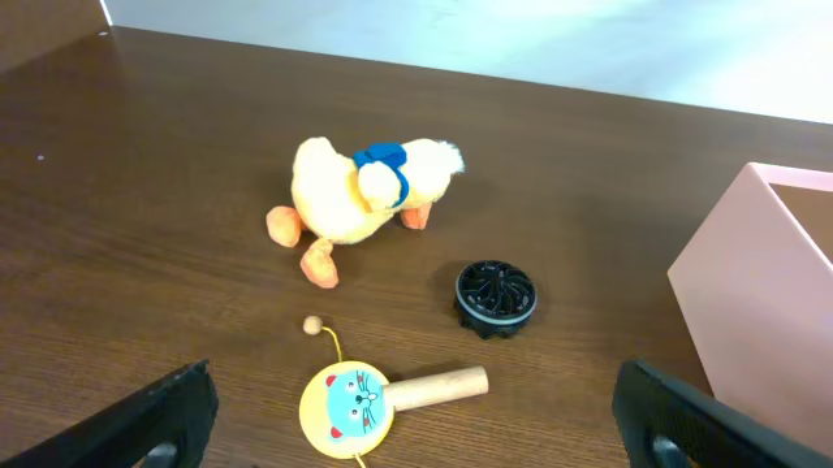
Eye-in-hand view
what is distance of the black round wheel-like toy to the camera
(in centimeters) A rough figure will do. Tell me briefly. The depth is 27 cm.
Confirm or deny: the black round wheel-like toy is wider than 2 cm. yes
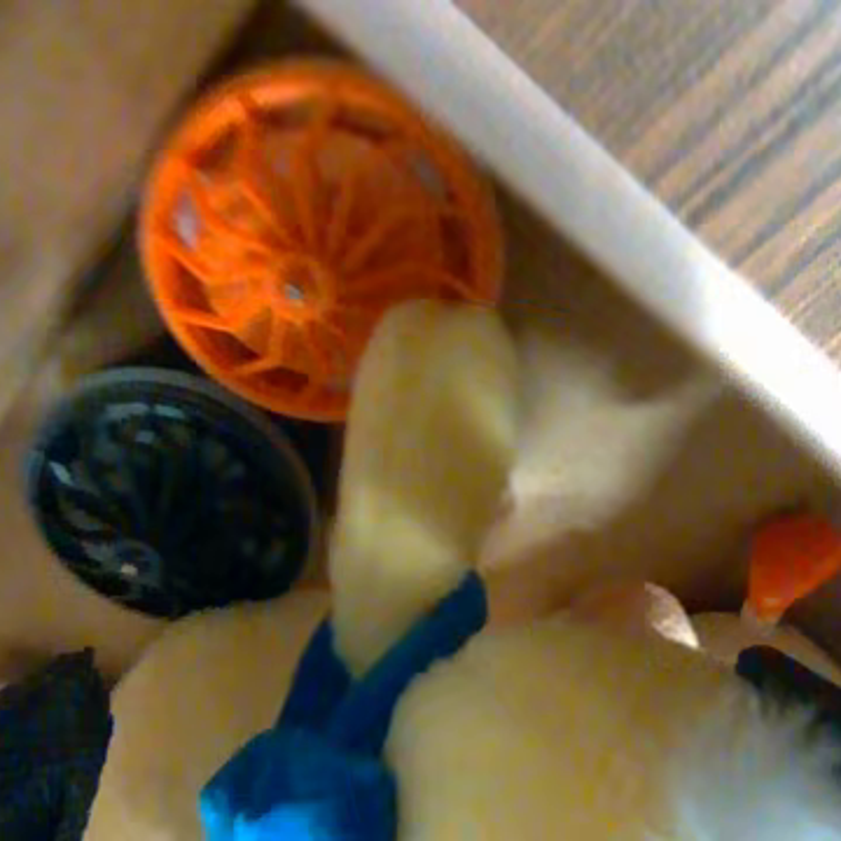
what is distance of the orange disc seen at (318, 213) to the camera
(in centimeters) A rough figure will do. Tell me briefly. The depth is 11 cm.
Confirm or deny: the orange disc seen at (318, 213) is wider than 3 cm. yes
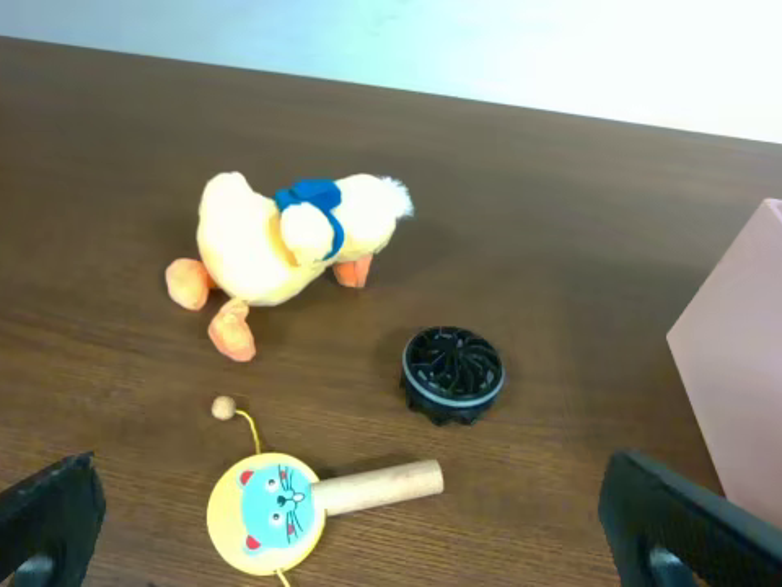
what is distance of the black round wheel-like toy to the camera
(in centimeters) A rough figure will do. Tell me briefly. The depth is 27 cm.
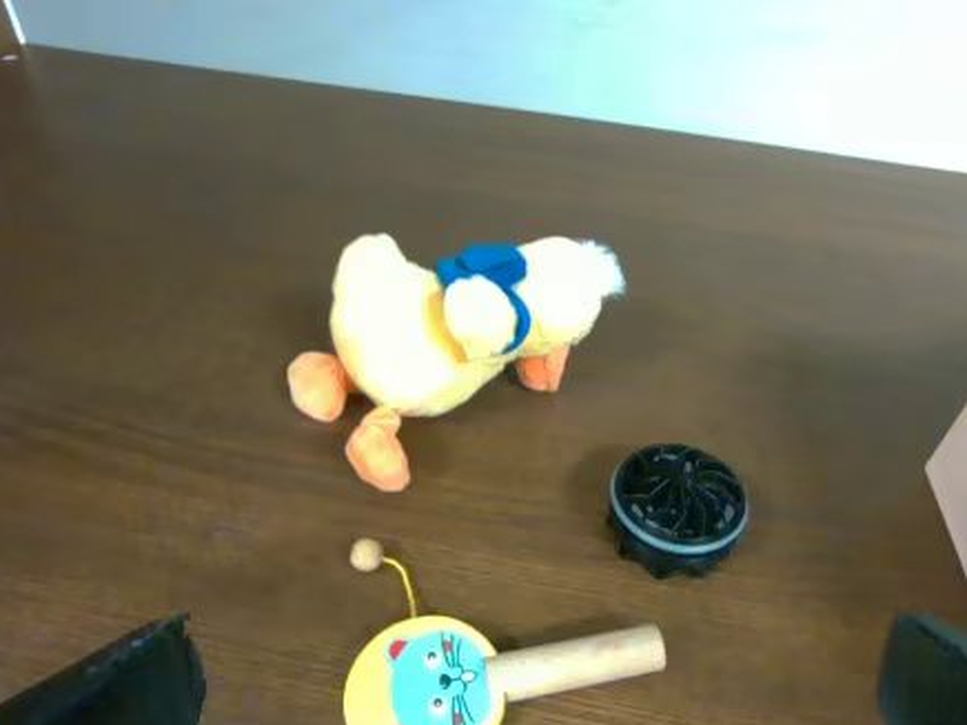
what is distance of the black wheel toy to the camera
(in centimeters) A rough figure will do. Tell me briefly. The depth is 27 cm.
